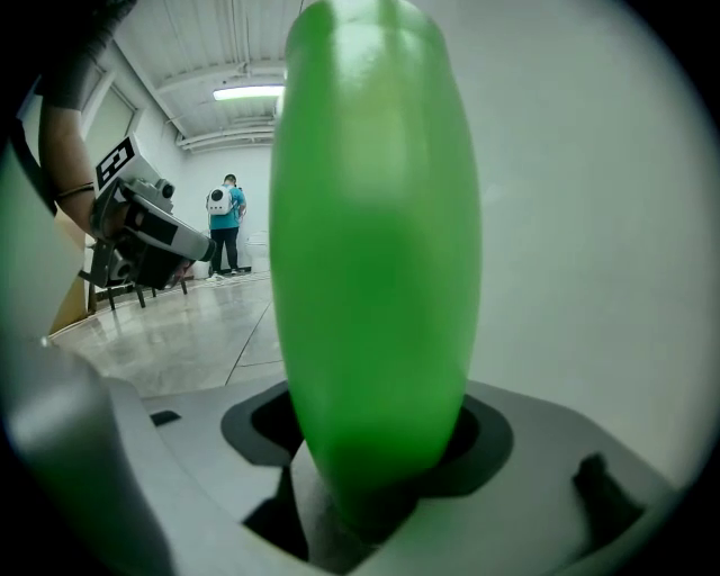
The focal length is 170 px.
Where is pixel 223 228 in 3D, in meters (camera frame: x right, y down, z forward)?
(-2.114, -0.863, 2.044)

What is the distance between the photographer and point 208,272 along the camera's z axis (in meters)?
2.135

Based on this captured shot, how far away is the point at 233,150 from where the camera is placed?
7.254 feet

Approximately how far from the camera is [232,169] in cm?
230.7

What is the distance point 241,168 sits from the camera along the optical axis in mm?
2375

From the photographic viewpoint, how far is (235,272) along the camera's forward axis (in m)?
2.229

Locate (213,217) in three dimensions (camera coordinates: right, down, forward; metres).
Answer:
(-2.213, -1.008, 1.897)

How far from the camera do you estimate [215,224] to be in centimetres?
194.6

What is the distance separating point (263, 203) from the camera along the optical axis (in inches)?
105.58

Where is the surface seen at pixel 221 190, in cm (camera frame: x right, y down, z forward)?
(-200.7, -134.3, 176.8)

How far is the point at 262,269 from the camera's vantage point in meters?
2.347

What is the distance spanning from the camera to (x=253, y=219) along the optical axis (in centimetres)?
266.4
